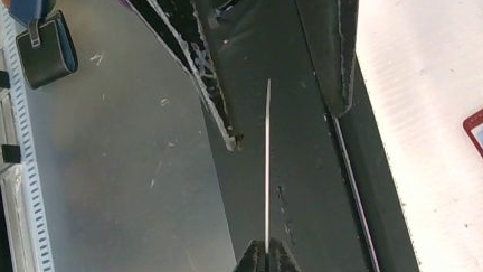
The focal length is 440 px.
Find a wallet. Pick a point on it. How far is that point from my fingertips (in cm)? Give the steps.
Where the fingertips would meet: at (267, 251), depth ≈ 14.9 cm
Wallet: at (45, 47), depth ≈ 56.6 cm
Ahead = object depth - fingertip depth = 56.6 - 14.9 = 41.7 cm
Right of the fingertips ≈ -29.5 cm
Down from the fingertips ≈ -21.6 cm
Straight-line distance = √(ahead² + right² + down²) = √(41.7² + (-29.5)² + (-21.6)²) = 55.5 cm
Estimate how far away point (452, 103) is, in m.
0.307
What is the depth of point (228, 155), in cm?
42.0
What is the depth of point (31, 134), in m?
0.638
